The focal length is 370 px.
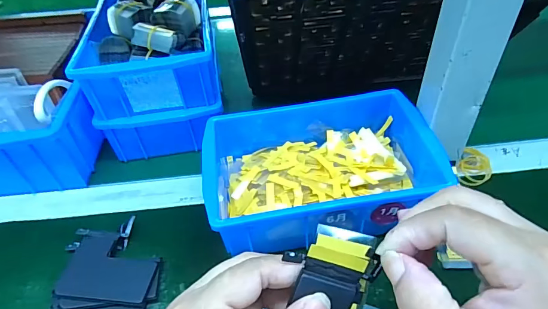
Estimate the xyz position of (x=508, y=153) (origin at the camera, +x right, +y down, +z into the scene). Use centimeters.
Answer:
(25.4, -0.1, 39.9)

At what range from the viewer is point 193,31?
1.377 feet

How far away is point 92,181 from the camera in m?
0.418

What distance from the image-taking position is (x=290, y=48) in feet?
1.311

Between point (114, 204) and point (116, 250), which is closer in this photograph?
point (116, 250)

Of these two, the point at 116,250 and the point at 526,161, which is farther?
the point at 526,161

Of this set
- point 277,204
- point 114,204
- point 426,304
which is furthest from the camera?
point 114,204

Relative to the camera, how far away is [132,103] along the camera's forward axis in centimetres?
37.9

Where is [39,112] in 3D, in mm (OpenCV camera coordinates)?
(-245, -44, 395)

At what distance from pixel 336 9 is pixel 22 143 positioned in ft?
1.025

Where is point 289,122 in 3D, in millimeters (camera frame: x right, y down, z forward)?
(16, -33, 386)

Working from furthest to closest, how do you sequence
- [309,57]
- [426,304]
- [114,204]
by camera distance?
[309,57], [114,204], [426,304]

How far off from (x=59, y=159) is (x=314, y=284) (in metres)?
0.304

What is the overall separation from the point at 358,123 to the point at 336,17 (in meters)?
0.111

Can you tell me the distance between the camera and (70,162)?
1.237 ft

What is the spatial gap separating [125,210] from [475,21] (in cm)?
34.3

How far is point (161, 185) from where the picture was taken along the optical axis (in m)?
0.405

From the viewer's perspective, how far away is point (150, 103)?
384mm

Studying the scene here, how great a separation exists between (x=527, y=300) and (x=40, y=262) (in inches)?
14.44

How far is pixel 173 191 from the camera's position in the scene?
39.5 centimetres

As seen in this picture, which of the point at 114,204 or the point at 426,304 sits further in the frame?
the point at 114,204

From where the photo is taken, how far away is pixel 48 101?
409 millimetres
